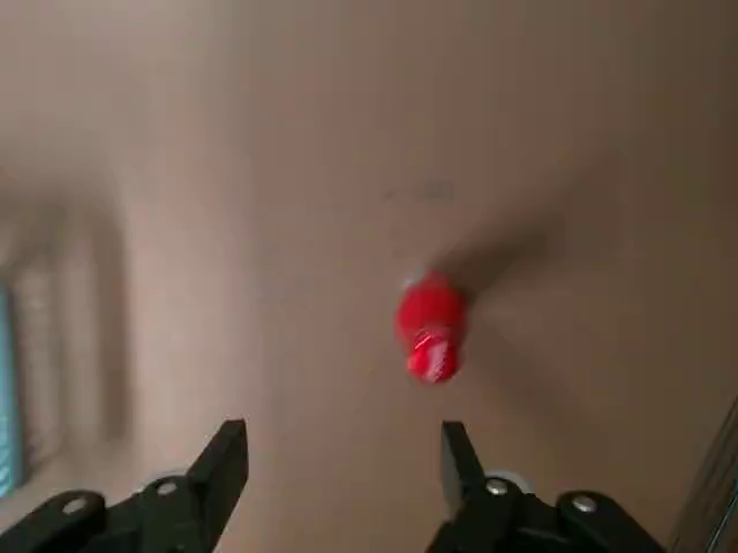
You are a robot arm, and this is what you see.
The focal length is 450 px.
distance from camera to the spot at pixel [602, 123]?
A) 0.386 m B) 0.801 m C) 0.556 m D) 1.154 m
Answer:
A
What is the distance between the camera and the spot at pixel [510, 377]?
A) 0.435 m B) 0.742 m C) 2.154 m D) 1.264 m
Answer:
A
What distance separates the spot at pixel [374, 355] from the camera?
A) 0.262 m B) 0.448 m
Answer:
B
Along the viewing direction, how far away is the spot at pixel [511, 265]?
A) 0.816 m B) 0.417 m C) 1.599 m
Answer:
B
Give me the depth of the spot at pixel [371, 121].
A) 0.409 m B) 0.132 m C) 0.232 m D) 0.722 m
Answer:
A
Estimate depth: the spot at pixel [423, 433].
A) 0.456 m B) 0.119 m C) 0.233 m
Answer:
A
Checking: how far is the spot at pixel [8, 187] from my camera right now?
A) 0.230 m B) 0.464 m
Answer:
B
